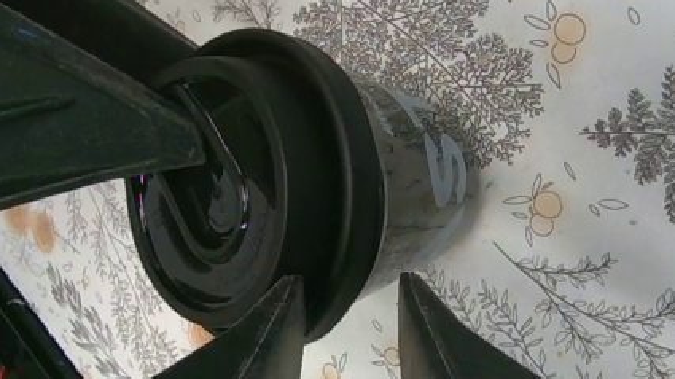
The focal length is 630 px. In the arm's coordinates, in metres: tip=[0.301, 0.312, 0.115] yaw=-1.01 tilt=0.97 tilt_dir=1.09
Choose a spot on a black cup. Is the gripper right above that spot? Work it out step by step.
Black cup: pixel (328, 183)
Going straight down, the gripper lands at: (353, 287)
Error right in the picture ~ -0.003 m
Error up in the picture ~ 0.025 m
Picture right, in the arm's axes = (cos(yaw), sin(yaw)) = (cos(-1.01), sin(-1.01)) = (0.532, -0.847)
Picture up, in the arm's axes = (-sin(yaw), cos(yaw)) = (0.847, 0.532)
Move = error right * picture right + error up * picture up = -0.003 * (0.532, -0.847) + 0.025 * (0.847, 0.532) = (0.020, 0.016) m
New position = tip + move = (0.301, 0.312) + (0.020, 0.016) = (0.321, 0.328) m
Length of the move = sqrt(0.020**2 + 0.016**2) = 0.026 m
Lined up (within 0.02 m)? 0.026 >= 0.02, so no
